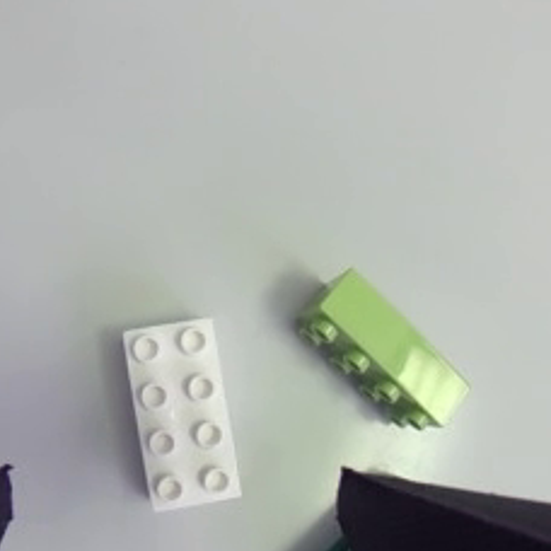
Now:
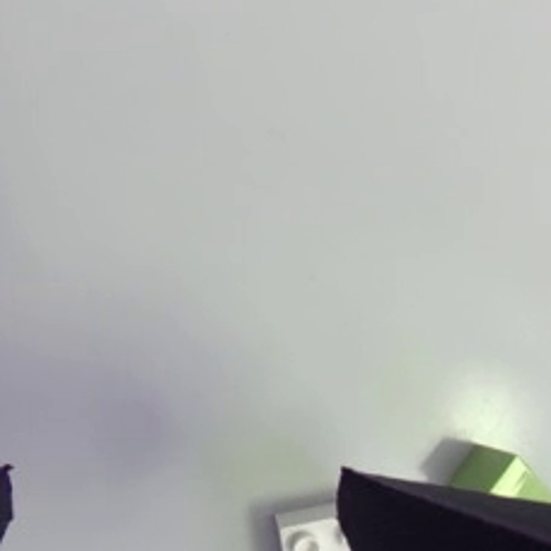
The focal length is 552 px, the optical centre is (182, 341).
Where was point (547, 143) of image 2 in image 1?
[397, 44]
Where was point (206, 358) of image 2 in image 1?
[70, 196]
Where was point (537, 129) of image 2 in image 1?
[388, 33]
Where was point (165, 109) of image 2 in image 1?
[58, 13]
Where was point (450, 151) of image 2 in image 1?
[301, 44]
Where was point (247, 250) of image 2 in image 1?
[112, 112]
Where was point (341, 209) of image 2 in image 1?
[197, 83]
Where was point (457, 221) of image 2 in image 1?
[303, 96]
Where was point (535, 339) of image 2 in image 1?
[381, 196]
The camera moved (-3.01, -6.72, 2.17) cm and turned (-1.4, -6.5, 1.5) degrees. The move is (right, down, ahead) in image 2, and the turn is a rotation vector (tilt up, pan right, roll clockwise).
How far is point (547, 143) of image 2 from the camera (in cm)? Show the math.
In image 1: (397, 44)
Lens distortion: too large to triangulate
Estimated depth ≈ 18.4 cm
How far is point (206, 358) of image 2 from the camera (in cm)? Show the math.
In image 1: (70, 196)
Lens distortion: too large to triangulate
Estimated depth ≈ 19.0 cm
